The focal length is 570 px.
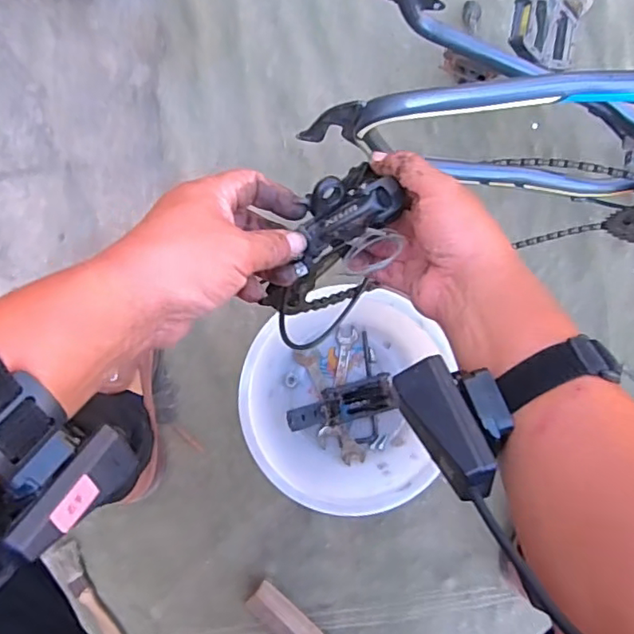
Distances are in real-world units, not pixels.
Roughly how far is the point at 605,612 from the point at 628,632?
1.0cm

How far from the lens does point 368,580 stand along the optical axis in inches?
28.76

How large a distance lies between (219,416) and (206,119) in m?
0.383

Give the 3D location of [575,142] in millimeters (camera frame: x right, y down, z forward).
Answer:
(344, -232, 734)

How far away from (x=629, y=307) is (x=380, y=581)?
1.581 feet

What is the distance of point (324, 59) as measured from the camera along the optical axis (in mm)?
728

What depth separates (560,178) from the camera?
0.508 metres

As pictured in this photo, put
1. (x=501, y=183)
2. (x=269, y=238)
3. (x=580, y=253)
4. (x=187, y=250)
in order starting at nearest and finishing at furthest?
(x=187, y=250)
(x=269, y=238)
(x=501, y=183)
(x=580, y=253)

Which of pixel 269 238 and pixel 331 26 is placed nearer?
pixel 269 238

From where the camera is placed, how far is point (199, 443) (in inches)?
29.14

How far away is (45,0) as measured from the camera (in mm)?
715

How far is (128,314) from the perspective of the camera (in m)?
0.286

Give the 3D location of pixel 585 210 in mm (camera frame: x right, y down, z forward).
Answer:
(354, -140, 733)

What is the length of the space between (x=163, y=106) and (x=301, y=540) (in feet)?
1.903

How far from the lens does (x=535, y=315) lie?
1.011 ft

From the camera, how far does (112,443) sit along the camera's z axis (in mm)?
301

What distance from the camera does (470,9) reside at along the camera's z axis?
2.344ft

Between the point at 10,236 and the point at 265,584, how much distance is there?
1.774ft

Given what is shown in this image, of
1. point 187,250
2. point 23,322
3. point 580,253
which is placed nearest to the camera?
point 23,322

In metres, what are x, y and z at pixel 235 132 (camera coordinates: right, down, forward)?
(-0.106, -0.241, 0.731)

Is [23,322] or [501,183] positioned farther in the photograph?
[501,183]

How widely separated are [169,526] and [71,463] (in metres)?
0.498

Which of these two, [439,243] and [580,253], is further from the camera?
[580,253]
